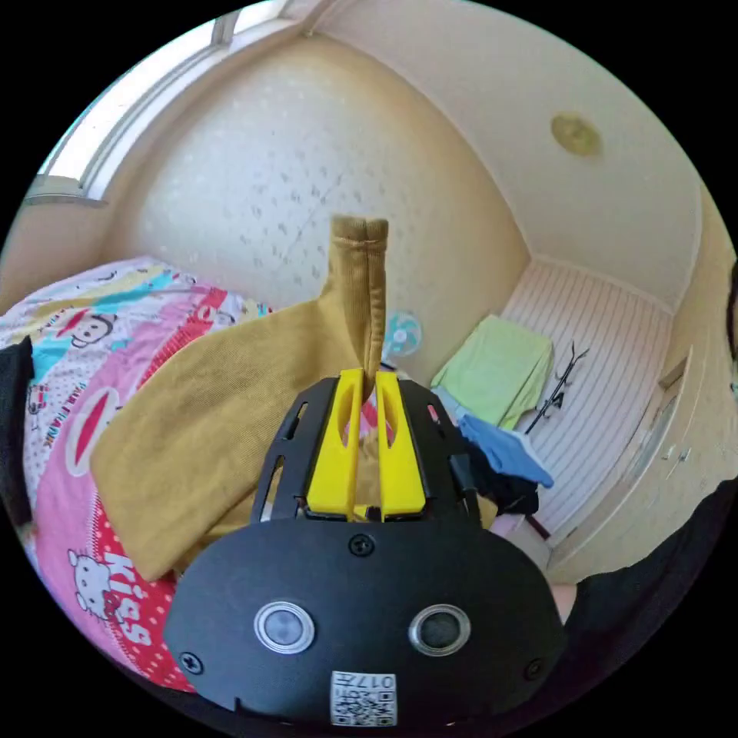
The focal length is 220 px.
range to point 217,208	3 ft.
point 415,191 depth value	4 ft.
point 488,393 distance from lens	7 ft.
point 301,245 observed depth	4 ft.
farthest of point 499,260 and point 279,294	Point 499,260.
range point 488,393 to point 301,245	7 ft.
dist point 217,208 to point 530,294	11 ft.
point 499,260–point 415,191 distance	4 ft.
